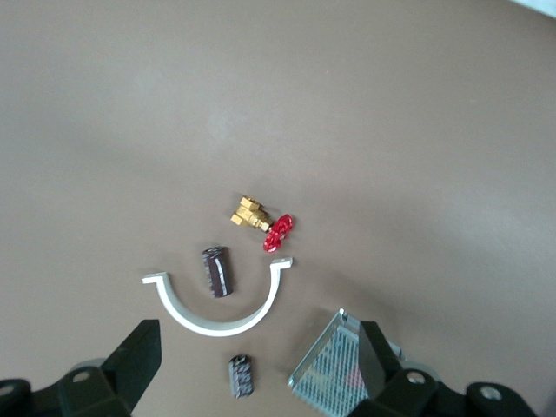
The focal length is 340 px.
- Measured only along the gripper's pointing direction, how far away from the fingertips is the capacitors, in m? Format: JSON
- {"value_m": 0.263}
- Sideways distance, fingertips to the capacitors, in m? Format: JSON Positive means left.
- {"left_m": 0.070}
